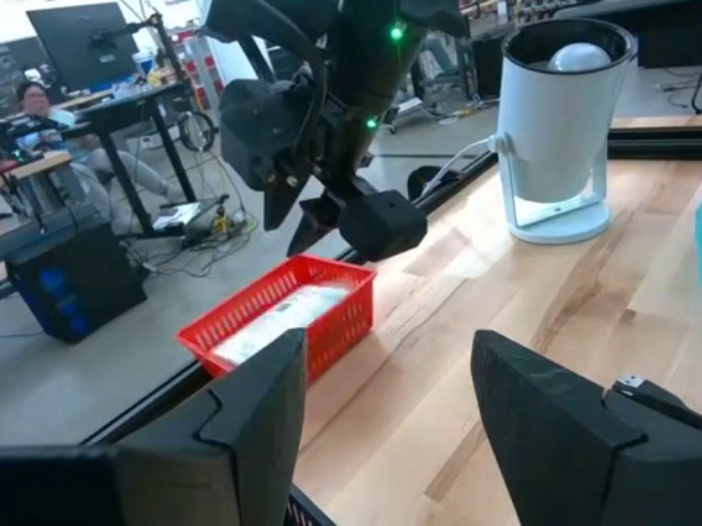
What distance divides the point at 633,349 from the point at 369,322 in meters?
0.26

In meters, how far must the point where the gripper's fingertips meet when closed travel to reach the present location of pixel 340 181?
0.24

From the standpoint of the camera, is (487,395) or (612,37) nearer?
(487,395)

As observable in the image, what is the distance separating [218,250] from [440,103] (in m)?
2.44

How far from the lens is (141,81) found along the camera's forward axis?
305.4 cm

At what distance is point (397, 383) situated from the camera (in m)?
0.45

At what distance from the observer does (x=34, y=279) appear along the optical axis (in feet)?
7.62

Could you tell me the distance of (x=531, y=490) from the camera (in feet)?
0.26

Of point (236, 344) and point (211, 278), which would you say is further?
point (211, 278)

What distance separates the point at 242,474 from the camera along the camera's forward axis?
0.06 metres

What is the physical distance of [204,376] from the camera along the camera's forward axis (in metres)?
0.51

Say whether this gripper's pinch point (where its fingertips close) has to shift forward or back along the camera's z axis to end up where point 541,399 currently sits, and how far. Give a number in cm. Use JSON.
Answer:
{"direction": "back", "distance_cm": 3.5}

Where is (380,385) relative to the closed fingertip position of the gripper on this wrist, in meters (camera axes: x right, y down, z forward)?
(0.019, 0.097, 0.347)

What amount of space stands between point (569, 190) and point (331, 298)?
0.33 metres

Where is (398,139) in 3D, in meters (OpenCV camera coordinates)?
(0.401, -1.043, 4.025)

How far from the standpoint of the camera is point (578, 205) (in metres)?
0.64

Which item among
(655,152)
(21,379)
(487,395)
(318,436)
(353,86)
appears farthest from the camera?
(21,379)

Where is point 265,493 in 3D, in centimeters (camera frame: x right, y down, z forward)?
(-1.3, 3.6, 7.2)

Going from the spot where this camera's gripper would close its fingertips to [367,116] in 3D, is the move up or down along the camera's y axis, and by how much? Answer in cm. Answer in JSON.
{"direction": "up", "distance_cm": 11.4}

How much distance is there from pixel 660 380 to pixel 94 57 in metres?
3.33

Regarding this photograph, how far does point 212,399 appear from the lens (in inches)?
2.76

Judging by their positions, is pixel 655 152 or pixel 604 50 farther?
pixel 655 152

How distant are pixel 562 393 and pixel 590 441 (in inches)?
0.43

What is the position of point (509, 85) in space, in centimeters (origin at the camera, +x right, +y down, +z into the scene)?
(17.6, -19.7, 52.7)

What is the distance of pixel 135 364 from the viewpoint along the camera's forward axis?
7.027 feet

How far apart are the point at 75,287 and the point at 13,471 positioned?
2803 millimetres

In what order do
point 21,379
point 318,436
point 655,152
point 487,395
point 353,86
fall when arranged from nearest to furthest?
point 487,395 → point 353,86 → point 318,436 → point 655,152 → point 21,379
